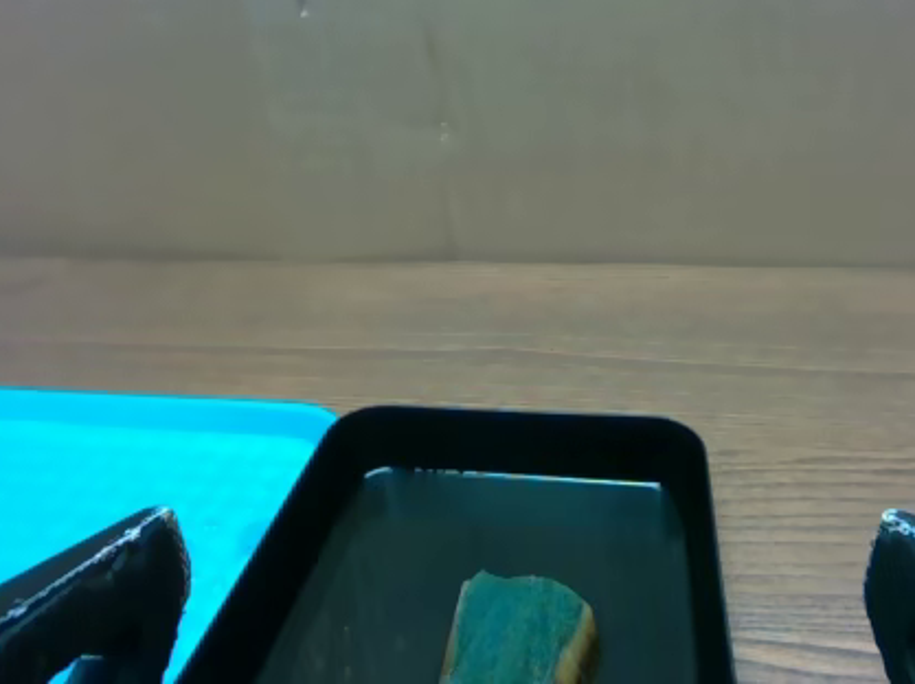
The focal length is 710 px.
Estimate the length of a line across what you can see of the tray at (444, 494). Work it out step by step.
Physical span ~ 19.2 cm
Opposite edges: (260, 545), (716, 545)
Span in pixels = 716 - 260 = 456 px
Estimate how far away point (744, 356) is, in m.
0.486
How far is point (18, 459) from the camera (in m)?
0.414
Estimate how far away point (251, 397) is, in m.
0.468
